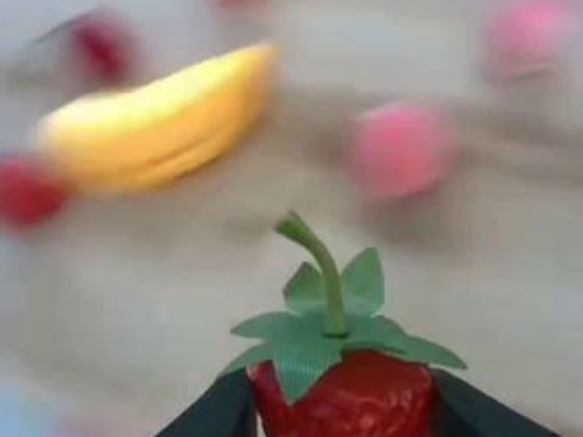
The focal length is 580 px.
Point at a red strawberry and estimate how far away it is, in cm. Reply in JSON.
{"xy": [25, 193], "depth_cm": 23.0}
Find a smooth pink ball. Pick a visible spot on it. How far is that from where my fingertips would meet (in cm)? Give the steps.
Where the fingertips would meet: at (352, 393), depth ≈ 10.9 cm
Smooth pink ball: at (399, 141), depth ≈ 19.4 cm
Ahead = object depth - fingertip depth = 19.4 - 10.9 = 8.5 cm
Right of the fingertips ≈ 2.4 cm
Down from the fingertips ≈ -7.1 cm
Distance = √(ahead² + right² + down²) = √(8.5² + 2.4² + (-7.1)²) = 11.3 cm
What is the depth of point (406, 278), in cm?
21.3
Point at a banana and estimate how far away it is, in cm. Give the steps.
Position in the image: (122, 139)
Edge pixels: (150, 85), (177, 174)
Apparent size = √((177 - 150)² + (174 - 85)²) = 93 px
Real size ≈ 3.4 cm
Distance from the camera = focal length × real size / apparent size = 580 × 3.4 / 93 = 21.2 cm
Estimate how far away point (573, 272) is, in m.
0.199
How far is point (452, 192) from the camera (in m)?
0.211
